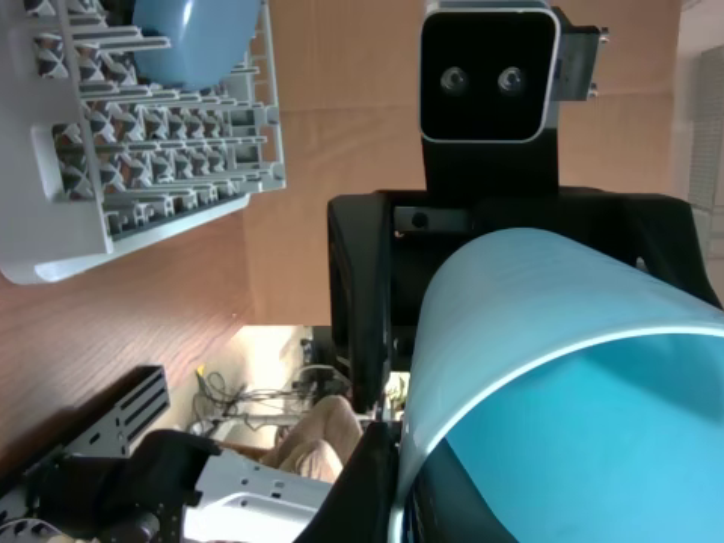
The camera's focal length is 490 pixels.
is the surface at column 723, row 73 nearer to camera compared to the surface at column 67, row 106 no
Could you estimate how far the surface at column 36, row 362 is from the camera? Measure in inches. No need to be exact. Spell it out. nineteen inches
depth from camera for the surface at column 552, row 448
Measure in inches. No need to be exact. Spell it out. five inches
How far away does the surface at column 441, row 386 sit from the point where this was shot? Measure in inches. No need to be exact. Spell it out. three inches
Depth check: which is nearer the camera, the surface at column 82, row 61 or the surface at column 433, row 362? the surface at column 433, row 362
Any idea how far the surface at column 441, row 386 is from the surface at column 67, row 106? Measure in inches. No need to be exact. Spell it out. seventeen inches
